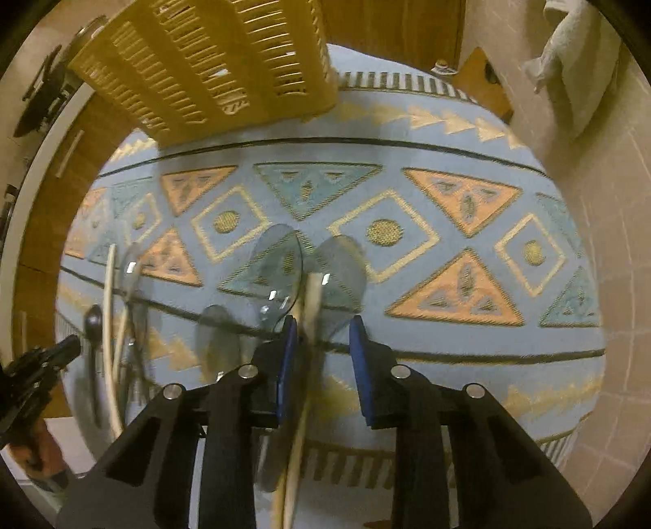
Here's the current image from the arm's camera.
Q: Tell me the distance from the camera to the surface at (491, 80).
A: ~16.8 inches
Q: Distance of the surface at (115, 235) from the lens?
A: ~7.3 inches
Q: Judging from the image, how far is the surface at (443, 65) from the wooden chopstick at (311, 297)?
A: ~41.5 inches
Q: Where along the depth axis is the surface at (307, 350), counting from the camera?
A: ~5.2 inches
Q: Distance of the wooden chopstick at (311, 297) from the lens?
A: ~5.5 inches
